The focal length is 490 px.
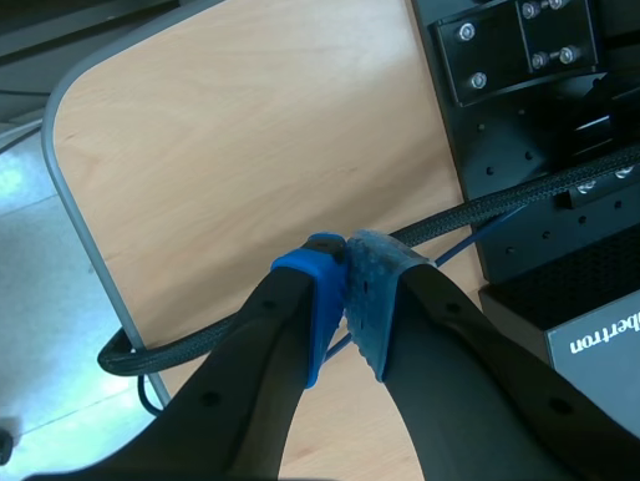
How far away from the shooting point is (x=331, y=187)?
318 millimetres

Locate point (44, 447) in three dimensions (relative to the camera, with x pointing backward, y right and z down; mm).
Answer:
(-1003, -580, 437)

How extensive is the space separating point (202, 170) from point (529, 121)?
21.7cm

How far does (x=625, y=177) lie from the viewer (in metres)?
0.345

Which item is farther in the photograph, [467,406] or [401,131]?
[401,131]

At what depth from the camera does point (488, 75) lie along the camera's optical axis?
30.2cm

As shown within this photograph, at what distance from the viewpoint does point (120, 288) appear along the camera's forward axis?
30.2 cm

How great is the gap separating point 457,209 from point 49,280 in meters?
0.886

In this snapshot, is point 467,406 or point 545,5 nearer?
point 467,406

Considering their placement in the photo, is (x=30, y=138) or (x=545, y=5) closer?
(x=545, y=5)

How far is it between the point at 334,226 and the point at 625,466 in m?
0.269

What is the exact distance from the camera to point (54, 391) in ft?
3.223

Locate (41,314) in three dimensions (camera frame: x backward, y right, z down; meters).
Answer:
(-0.945, -0.550, 0.147)

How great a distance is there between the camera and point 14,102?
2.339ft

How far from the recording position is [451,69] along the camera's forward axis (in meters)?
0.299

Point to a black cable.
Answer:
[211,333]

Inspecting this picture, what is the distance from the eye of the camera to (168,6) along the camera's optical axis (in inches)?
19.53

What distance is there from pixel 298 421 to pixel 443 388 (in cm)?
28.2
